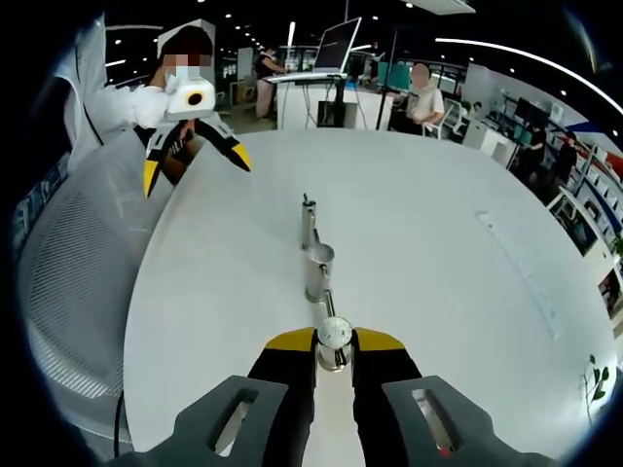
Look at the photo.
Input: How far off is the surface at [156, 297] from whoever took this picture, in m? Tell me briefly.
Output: Approximately 0.171 meters.
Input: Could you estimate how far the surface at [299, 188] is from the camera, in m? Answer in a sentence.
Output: I'd estimate 0.325 meters.
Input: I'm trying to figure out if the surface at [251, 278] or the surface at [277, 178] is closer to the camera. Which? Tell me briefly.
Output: Looks like the surface at [251, 278].
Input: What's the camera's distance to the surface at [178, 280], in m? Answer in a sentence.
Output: The surface at [178, 280] sits about 0.191 meters away.
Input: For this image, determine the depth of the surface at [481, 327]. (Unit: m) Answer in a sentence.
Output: The depth is 0.172 meters.
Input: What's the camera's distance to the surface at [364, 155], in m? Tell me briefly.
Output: Somewhere near 0.441 meters.
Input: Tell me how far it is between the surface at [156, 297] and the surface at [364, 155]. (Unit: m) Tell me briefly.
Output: Estimated: 0.469 meters.
